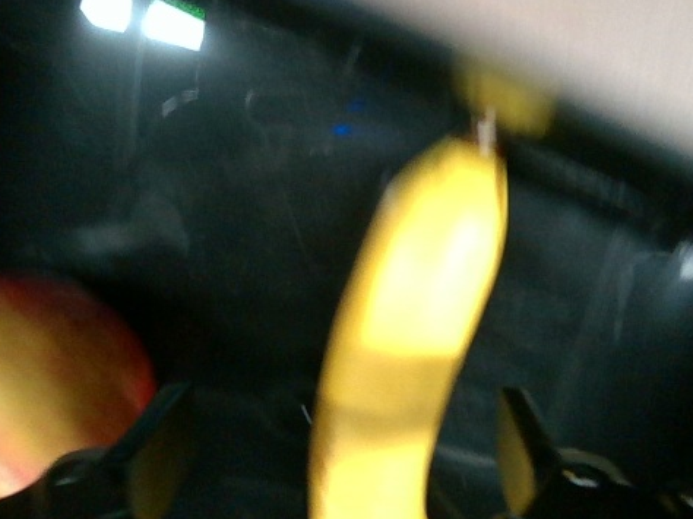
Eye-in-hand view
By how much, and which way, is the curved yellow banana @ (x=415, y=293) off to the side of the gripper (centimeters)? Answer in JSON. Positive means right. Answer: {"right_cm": 1.9}
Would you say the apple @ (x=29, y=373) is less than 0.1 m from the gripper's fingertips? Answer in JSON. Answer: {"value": true}
